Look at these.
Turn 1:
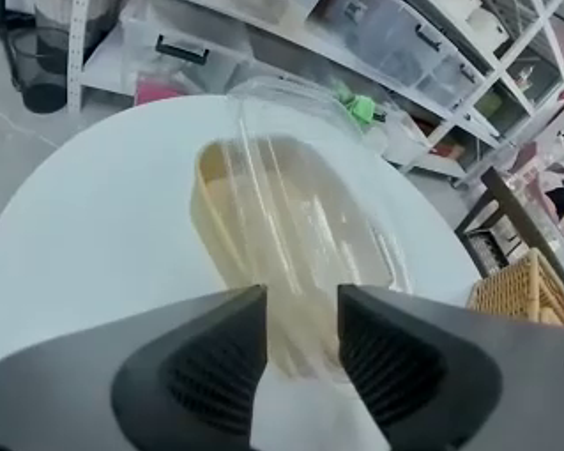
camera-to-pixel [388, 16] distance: 0.754 m
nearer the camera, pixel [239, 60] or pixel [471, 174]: pixel [239, 60]
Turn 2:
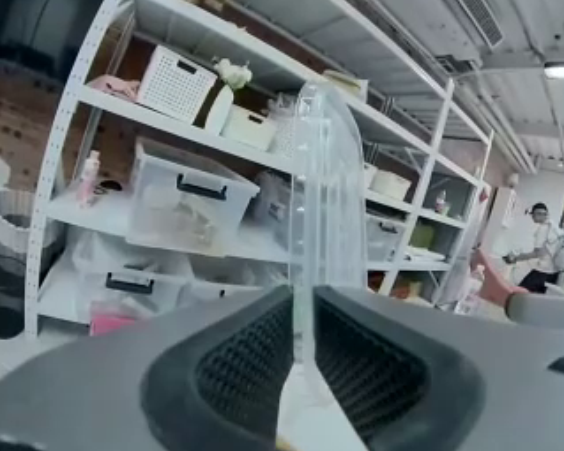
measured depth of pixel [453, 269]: 2.421 m
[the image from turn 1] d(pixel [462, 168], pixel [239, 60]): 2.442 m
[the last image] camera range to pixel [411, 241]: 2.251 m
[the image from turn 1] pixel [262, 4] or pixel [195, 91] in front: pixel [262, 4]
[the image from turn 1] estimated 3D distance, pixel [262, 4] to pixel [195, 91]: 0.453 m
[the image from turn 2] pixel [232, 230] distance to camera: 0.987 m
